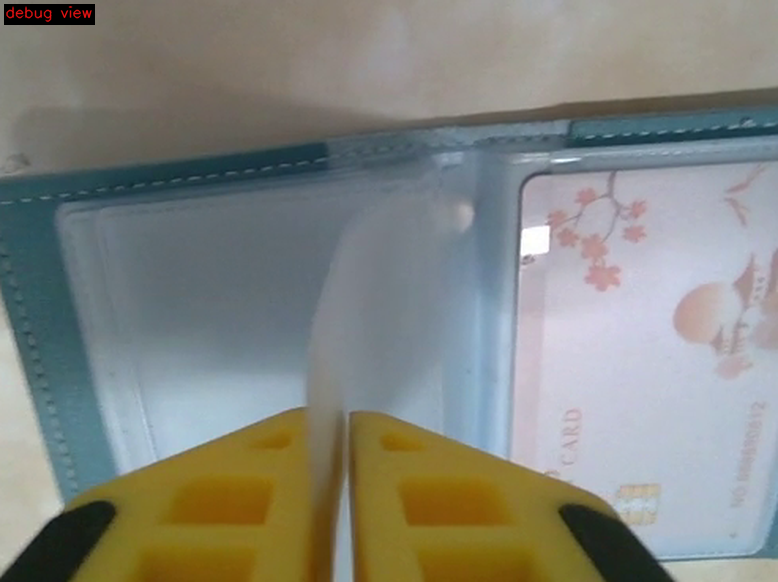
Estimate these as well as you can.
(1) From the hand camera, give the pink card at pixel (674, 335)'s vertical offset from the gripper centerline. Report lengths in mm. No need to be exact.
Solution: 1 up
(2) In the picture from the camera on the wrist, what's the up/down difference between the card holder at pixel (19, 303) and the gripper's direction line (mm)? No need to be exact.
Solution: 3 up
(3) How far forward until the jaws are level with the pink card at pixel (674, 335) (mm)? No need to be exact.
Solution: 25
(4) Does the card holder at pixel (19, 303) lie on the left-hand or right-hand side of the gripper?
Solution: left
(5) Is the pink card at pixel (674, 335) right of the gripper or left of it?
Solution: right
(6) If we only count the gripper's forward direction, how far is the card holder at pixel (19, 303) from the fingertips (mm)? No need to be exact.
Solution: 32
